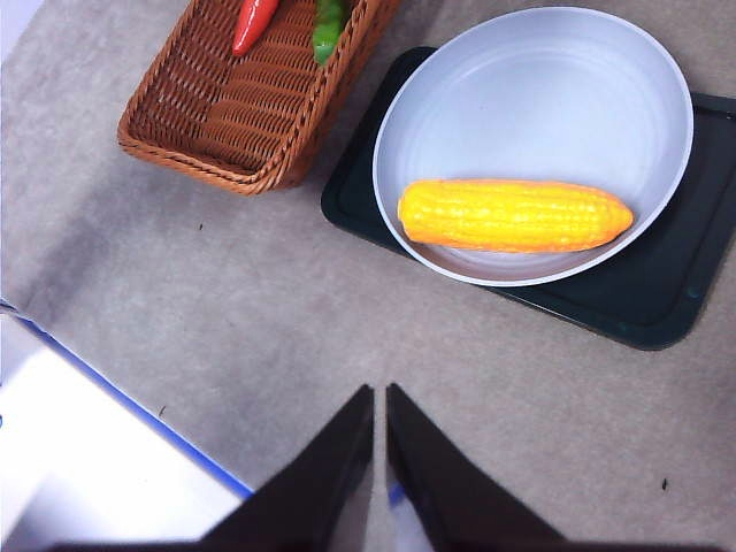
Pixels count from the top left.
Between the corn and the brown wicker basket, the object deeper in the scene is the brown wicker basket.
